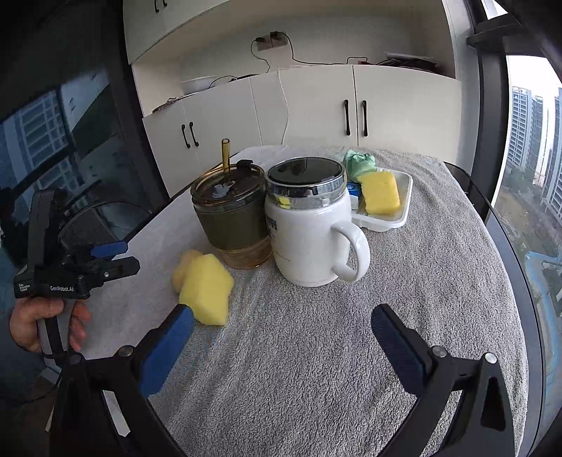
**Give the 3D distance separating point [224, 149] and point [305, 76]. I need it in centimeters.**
Around 63.4 cm, point to point.

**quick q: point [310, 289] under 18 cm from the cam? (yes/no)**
no

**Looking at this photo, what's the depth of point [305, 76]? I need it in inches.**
Depth: 22.6 in.

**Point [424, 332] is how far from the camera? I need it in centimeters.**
16.4 cm, roughly.

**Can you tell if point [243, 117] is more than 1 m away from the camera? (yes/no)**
no

